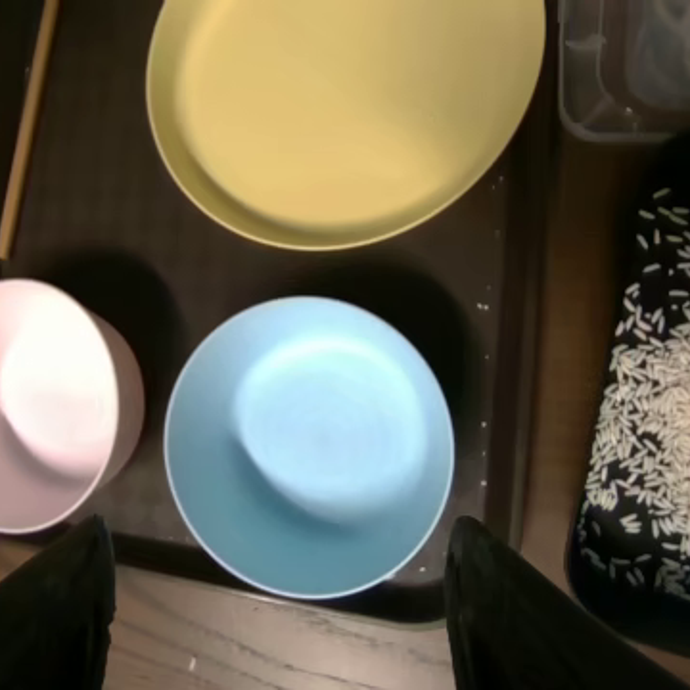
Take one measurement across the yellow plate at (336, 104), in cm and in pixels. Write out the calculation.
Actual span ≈ 17.3 cm
Opposite edges: (152, 124), (518, 124)
Span in pixels = 518 − 152 = 366 px
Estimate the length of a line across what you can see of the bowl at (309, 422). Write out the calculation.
Actual span ≈ 12.2 cm
Opposite edges: (203, 342), (413, 552)
Span in pixels = √((413 − 203)² + (552 − 342)²) = 297 px
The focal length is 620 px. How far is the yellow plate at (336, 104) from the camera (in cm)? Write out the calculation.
Distance = focal length × actual span / span in pixels = 620 × 17.3 / 366 = 29.3 cm
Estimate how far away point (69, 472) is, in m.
0.33
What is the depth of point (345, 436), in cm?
28.8
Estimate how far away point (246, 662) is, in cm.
30.1
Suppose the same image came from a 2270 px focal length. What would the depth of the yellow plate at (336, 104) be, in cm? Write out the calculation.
Distance = focal length × actual span / span in pixels = 2270 × 17.3 / 366 = 107.3 cm
